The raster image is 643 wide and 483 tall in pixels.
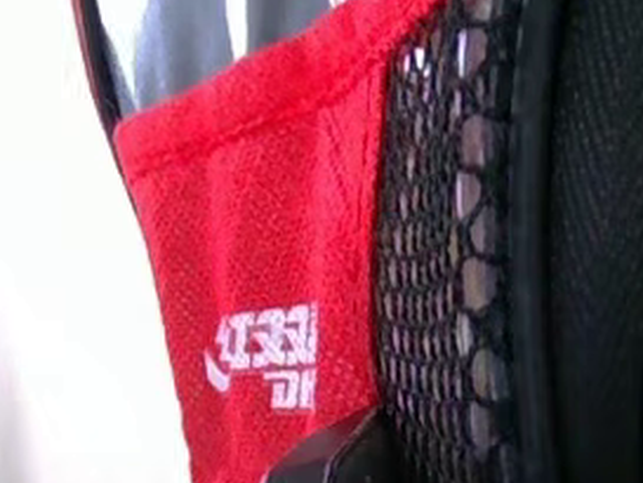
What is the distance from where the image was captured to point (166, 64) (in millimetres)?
155

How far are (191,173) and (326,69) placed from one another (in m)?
0.03

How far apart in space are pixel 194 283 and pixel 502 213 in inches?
2.88

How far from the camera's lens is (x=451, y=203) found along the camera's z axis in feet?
0.23

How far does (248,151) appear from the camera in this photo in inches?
4.66

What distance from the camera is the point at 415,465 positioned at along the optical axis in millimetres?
77

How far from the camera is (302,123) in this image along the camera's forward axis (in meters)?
0.11

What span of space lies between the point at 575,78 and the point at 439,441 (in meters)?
0.03

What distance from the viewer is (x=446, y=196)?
72 mm

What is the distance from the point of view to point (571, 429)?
0.06 m

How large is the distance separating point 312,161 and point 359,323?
0.065ft

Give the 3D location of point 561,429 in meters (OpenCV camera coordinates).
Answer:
(0.016, 0.013, 0.060)

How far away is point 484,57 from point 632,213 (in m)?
0.01

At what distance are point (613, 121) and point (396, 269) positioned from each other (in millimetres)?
30

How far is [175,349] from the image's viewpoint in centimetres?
13.5

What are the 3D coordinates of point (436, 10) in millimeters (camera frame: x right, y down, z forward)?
(10, -19, 78)

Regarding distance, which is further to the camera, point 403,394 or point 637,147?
point 403,394

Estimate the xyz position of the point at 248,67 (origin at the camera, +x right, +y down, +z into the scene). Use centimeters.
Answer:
(-0.8, -2.1, 11.7)

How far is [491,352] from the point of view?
6.3cm
